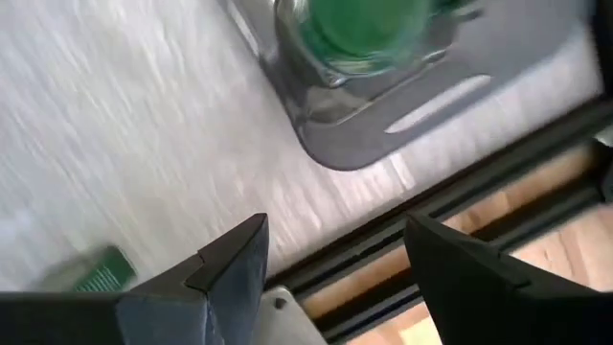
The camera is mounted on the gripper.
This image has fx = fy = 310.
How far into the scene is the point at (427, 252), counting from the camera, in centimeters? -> Around 9 cm
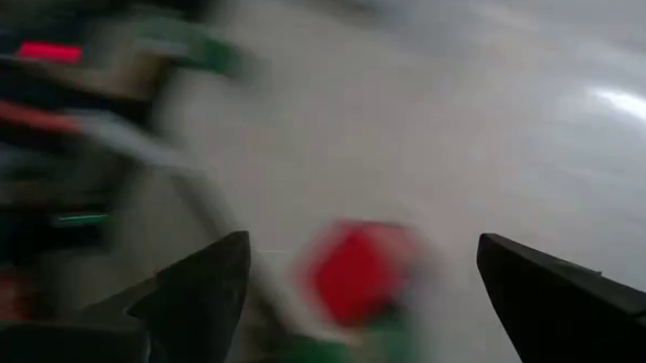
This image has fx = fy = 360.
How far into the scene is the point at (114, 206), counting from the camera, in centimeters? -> Around 64 cm
